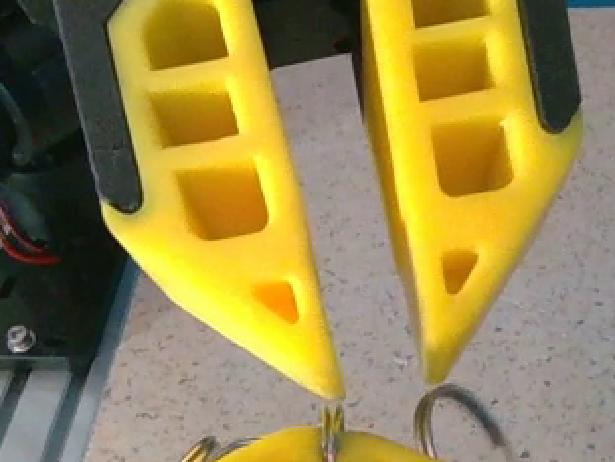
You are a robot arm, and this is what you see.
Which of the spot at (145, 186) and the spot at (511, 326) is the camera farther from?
That would be the spot at (511, 326).
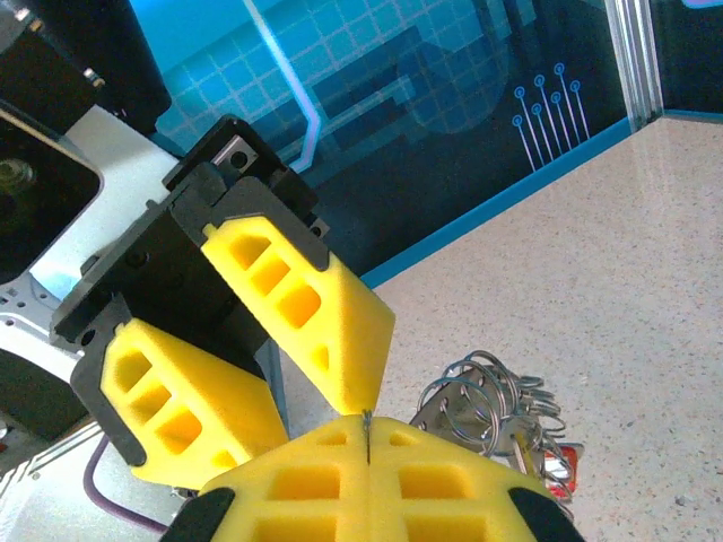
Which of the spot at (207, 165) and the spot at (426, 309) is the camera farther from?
That would be the spot at (426, 309).
